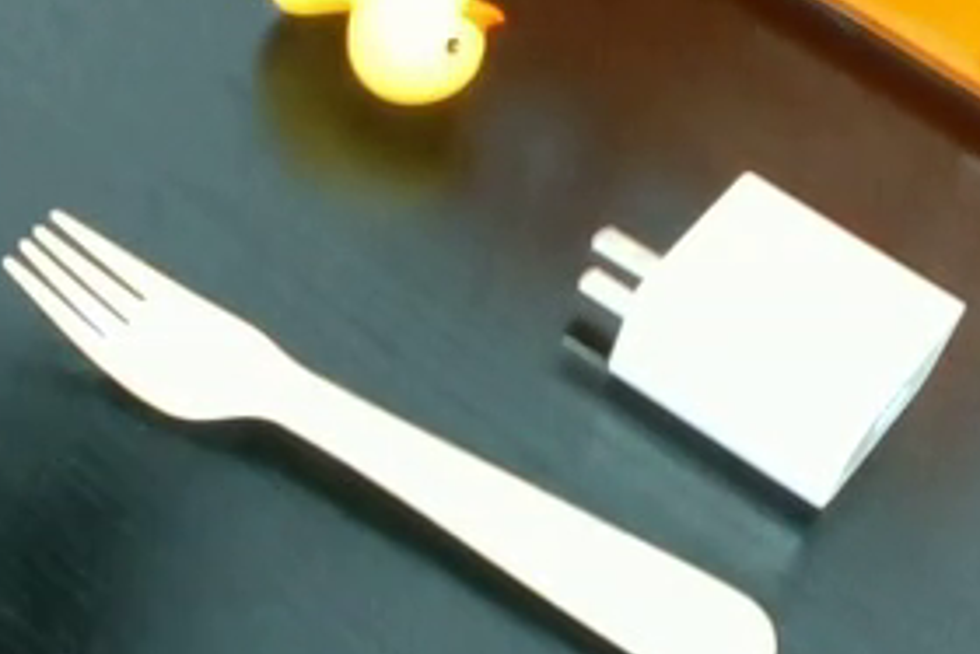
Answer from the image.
**Question:** If the white charger were pushed directly away from the centre of the photo, which way would it move in the image, left or right?
**Answer:** right

**Question:** Viewed in portrait after a clockwise quarter-turn, does the pale handle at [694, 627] lie toward the top or bottom?
**Answer:** bottom

